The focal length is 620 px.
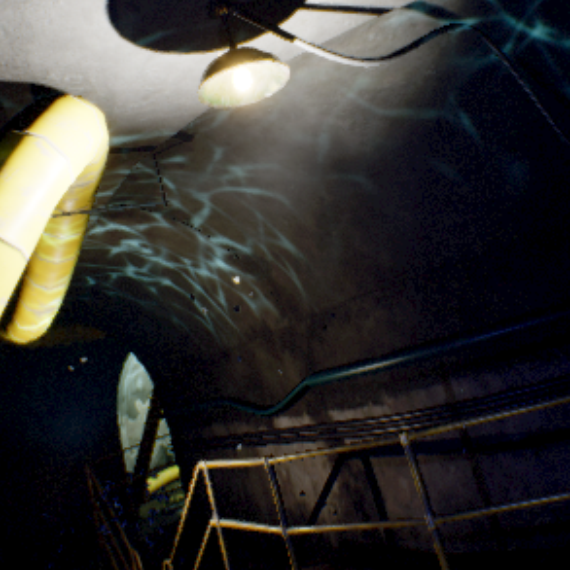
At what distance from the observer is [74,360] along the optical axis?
14.6 m

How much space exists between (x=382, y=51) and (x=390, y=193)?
4.30ft

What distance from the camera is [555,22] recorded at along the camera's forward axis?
410 centimetres

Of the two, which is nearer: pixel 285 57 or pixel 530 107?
pixel 285 57

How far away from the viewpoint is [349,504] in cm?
684

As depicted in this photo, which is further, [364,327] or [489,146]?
[364,327]

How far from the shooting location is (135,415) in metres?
19.5

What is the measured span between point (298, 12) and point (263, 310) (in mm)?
4212

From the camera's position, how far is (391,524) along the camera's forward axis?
4340mm

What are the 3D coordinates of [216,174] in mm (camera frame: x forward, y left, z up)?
(5483, 604, 1011)

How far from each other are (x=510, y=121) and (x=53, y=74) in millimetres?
3296

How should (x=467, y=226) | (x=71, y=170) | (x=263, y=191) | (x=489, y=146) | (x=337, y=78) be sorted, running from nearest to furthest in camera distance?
(x=71, y=170), (x=337, y=78), (x=489, y=146), (x=467, y=226), (x=263, y=191)

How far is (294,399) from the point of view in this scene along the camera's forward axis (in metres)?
7.17

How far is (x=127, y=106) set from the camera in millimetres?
4021

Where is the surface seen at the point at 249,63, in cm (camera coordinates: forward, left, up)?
(282, 17, 106)

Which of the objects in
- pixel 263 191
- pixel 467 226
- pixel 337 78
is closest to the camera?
pixel 337 78

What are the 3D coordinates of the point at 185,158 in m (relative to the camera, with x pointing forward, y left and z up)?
(5.30, 0.86, 1.11)

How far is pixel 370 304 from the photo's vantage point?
19.0 feet

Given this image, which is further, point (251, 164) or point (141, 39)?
point (251, 164)

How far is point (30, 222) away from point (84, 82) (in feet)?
3.81

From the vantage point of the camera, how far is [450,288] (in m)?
5.28

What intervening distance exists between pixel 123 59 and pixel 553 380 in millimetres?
3955

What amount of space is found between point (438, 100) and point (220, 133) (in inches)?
68.9
